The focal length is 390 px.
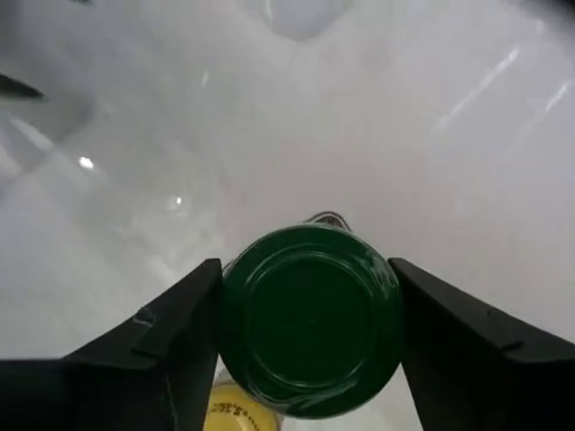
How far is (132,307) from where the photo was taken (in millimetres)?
297

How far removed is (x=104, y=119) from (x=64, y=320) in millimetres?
168

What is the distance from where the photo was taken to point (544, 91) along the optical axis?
0.308 metres

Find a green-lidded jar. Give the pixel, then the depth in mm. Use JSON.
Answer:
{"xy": [309, 314], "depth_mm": 87}

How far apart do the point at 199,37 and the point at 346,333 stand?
1.048 feet

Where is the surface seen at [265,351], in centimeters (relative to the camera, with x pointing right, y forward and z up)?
(-0.5, 8.7, -3.1)

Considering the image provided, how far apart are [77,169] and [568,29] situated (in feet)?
1.363

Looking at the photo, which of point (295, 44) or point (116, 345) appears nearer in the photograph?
point (116, 345)

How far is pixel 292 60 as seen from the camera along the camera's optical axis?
32.5 centimetres

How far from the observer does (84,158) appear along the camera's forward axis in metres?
0.321

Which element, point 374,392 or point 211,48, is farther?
point 211,48

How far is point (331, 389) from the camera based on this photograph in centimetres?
8.7

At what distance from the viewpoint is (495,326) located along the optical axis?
68 mm

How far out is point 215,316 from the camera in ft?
0.290

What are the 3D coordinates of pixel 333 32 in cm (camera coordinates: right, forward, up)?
(3.8, 32.6, 15.3)

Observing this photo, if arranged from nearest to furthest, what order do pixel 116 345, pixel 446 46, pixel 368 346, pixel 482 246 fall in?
pixel 116 345 < pixel 368 346 < pixel 482 246 < pixel 446 46

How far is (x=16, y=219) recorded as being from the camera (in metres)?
0.316

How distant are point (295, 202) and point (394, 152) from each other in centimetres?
8.7
